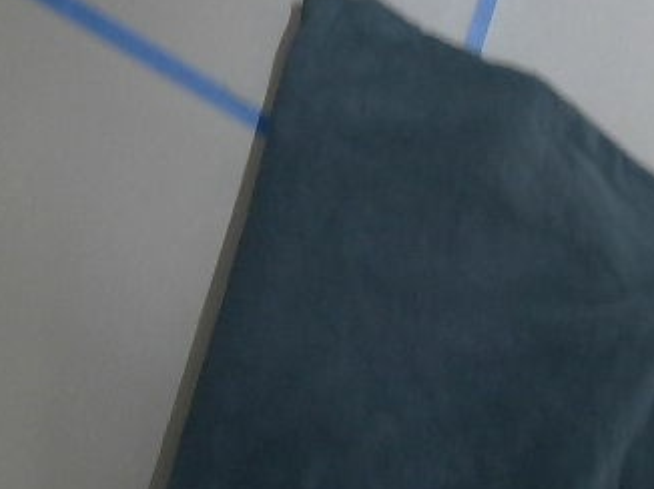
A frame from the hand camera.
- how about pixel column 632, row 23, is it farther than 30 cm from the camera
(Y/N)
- Y
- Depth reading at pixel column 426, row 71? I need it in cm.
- 44.7 cm
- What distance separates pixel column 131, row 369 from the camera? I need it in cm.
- 35.6 cm
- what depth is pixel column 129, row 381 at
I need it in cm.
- 35.5 cm
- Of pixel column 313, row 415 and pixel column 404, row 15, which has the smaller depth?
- pixel column 313, row 415
